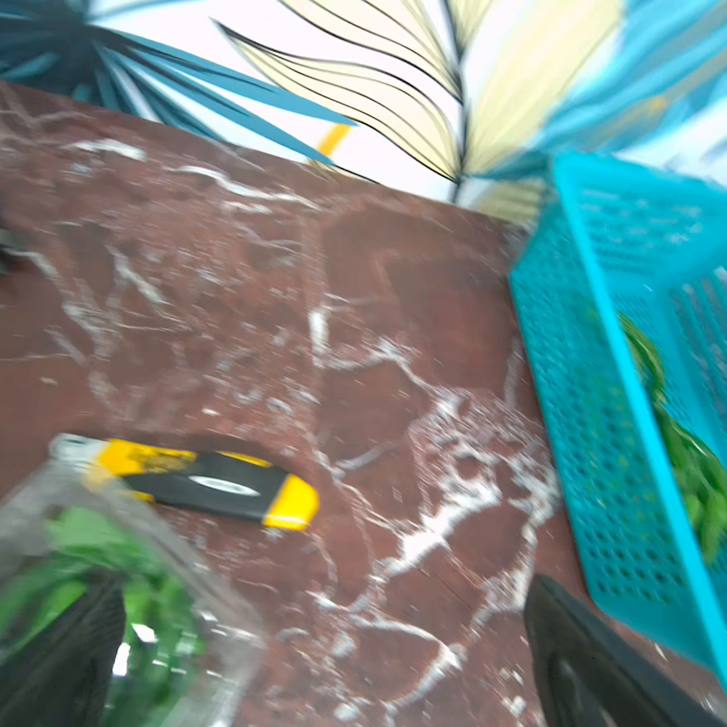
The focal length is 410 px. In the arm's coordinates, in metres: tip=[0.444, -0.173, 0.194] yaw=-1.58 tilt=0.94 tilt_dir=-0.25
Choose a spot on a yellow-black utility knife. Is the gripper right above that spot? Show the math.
Yellow-black utility knife: pixel (223, 483)
Going straight down, the gripper lands at: (230, 573)
Error right in the image ≈ -0.010 m
Error up in the image ≈ 0.047 m
Image right, in the arm's axes = (cos(yaw), sin(yaw)) = (cos(-1.58), sin(-1.58)) = (-0.009, -1.000)
Image up, in the arm's axes = (-sin(yaw), cos(yaw)) = (1.000, -0.009)
Move = error right · image right + error up · image up = -0.010 · (-0.009, -1.000) + 0.047 · (1.000, -0.009) = (0.047, 0.010) m
New position = tip + move = (0.444, -0.173) + (0.047, 0.010) = (0.491, -0.163) m
Distance to move = √(0.047² + 0.010²) = 0.048 m
Lined up (within 0.02 m)? 0.048 ≥ 0.02, so no
